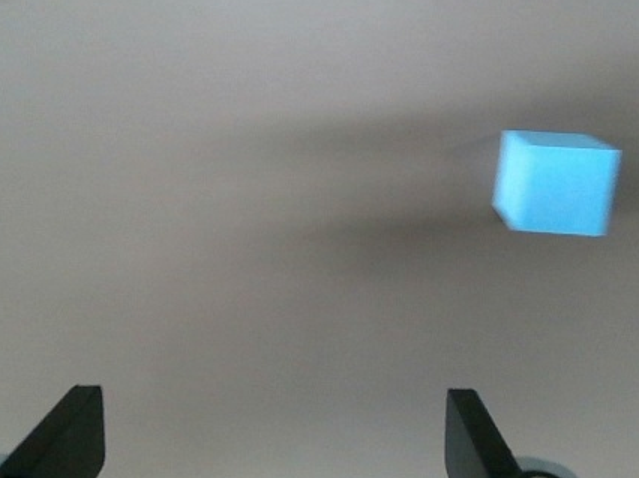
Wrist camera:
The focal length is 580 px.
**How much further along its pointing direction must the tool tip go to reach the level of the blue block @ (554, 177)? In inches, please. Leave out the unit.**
8.1

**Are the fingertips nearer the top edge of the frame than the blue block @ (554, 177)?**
no

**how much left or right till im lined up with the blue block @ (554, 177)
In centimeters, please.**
16.2 right

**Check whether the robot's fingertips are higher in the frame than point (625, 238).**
no

